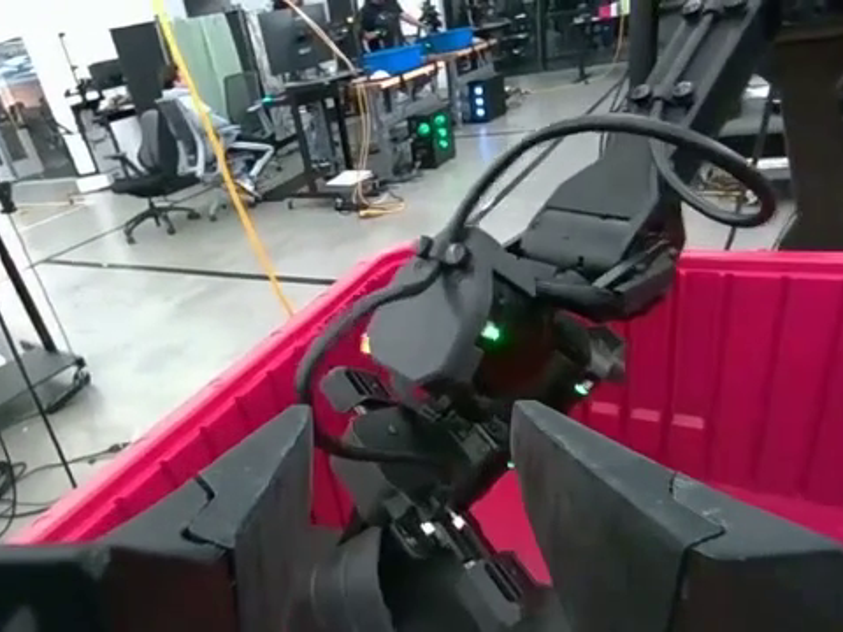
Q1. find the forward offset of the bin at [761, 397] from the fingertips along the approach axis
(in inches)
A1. Around 11.2 inches

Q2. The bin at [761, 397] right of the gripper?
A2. Yes

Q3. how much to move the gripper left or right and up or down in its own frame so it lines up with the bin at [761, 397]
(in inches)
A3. 11.5 inches to the right / 5.6 inches down

